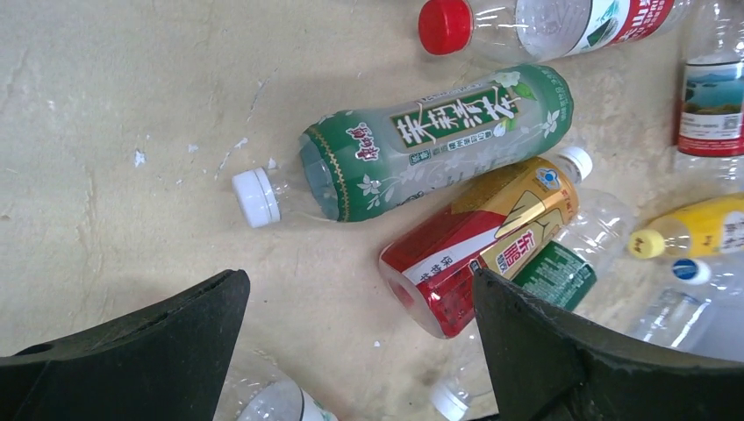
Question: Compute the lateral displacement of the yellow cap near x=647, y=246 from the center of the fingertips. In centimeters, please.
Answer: The lateral move that lines the hand up with the yellow cap near x=647, y=246 is 29.1 centimetres to the right.

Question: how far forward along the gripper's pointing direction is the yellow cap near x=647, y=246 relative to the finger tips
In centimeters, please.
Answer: Counting only the direction the gripper points, the yellow cap near x=647, y=246 is ahead of the jaw tips by 15.6 centimetres.

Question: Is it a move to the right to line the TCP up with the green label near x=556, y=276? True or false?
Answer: true

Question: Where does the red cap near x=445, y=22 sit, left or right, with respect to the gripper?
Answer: For alignment with the red cap near x=445, y=22, the direction of travel is right.

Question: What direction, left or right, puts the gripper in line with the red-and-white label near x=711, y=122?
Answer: The red-and-white label near x=711, y=122 lies to the gripper's right.

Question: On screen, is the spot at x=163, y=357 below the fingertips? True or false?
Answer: True.

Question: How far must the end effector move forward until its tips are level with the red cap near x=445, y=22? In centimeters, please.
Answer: The forward offset of the red cap near x=445, y=22 from the gripper's fingertips along the gripper's axis is 14.5 centimetres.

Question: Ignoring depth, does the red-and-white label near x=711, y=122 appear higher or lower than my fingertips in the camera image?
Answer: The red-and-white label near x=711, y=122 is higher in the camera image.

